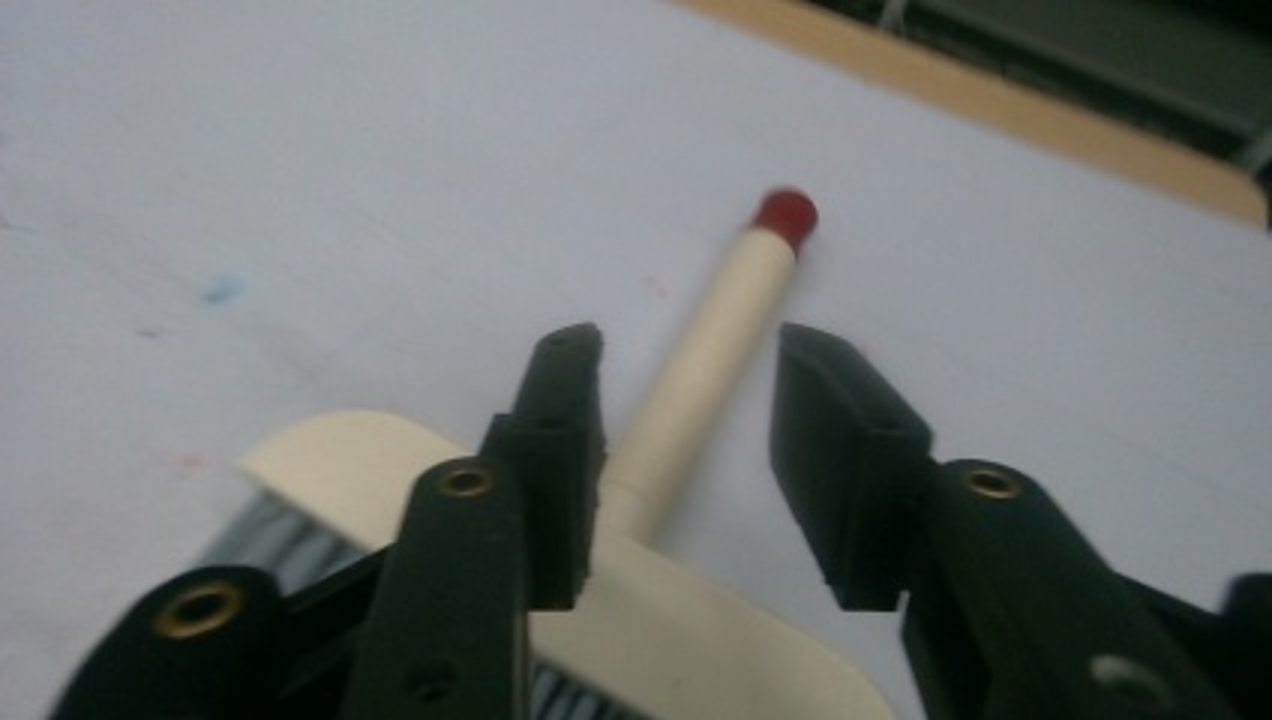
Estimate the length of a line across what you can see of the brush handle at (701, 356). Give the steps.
Physical span ≈ 2.1 cm
Opposite edges: (675, 342), (738, 377)
Span in the image = √((738 - 675)² + (377 - 342)²) = 72 px
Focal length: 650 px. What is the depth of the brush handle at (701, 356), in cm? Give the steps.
Distance from the camera = focal length · physical span / span in the image = 650 · 2.1 / 72 = 19.0 cm
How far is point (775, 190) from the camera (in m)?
0.233
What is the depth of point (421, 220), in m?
0.214
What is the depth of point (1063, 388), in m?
0.206
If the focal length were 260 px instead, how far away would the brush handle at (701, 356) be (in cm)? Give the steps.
Distance from the camera = focal length · physical span / span in the image = 260 · 2.1 / 72 = 7.6 cm
